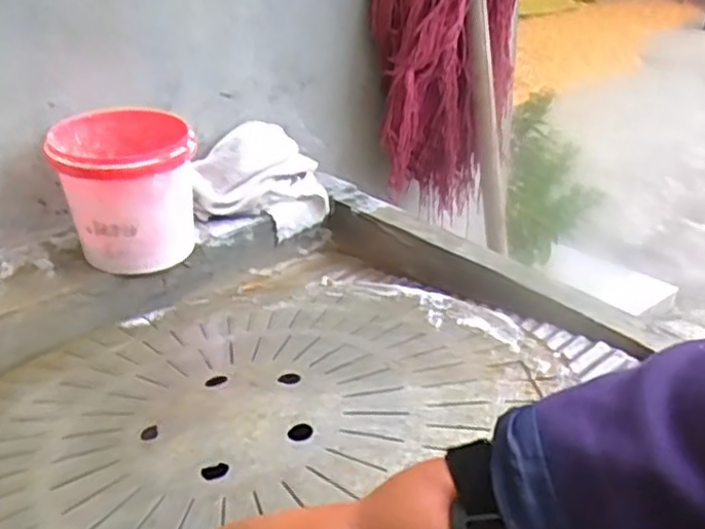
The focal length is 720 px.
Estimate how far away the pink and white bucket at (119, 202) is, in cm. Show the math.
Edge pixels: (119, 107), (119, 275)
Actual size ≈ 16.8 cm
Size in the image = 275 - 107 = 168 px
Depth = focal length * actual size / size in the image = 720 * 16.8 / 168 = 72.0 cm
